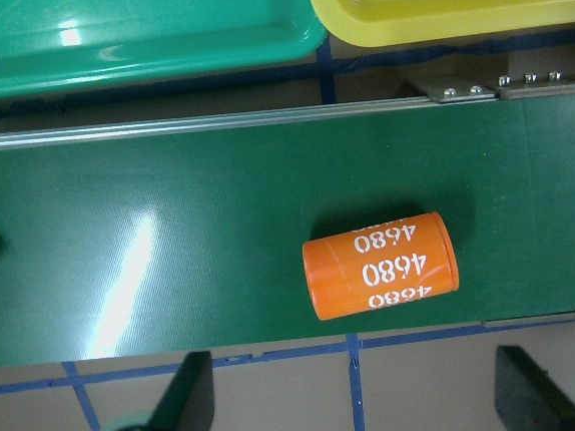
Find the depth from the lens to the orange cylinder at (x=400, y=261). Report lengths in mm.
Roughly 251 millimeters from the viewpoint.
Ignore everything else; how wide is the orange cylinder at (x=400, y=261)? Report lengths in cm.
I'd estimate 4.5 centimeters.
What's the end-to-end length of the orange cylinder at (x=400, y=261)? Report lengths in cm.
That's around 8.0 centimeters.
